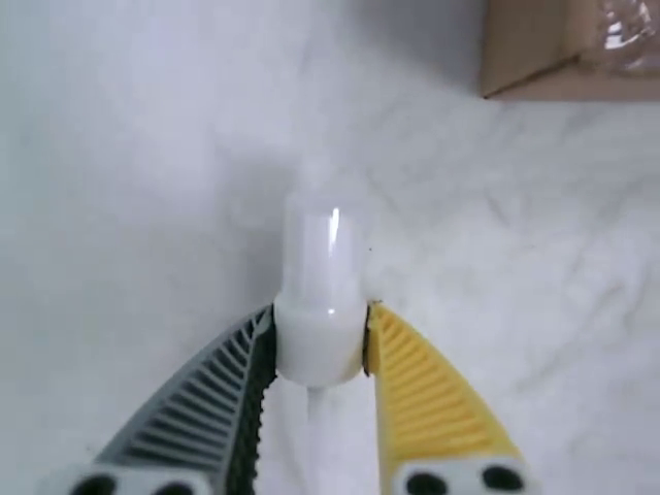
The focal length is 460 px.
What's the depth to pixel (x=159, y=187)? ~5.5 inches
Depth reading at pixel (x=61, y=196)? ~5.6 inches
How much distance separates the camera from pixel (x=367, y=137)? ~5.4 inches
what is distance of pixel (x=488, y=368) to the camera ~5.6 inches
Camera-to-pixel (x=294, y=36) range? ~5.3 inches
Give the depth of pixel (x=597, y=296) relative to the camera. ~5.5 inches
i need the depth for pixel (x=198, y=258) ~5.6 inches
